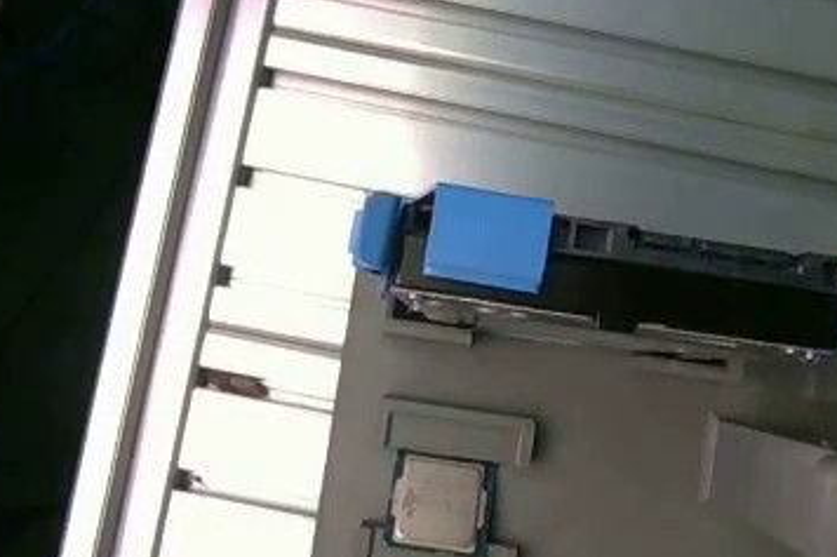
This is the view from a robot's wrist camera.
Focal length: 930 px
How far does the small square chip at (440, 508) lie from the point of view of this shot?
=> 33.8 centimeters
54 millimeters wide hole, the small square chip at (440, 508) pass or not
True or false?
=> true
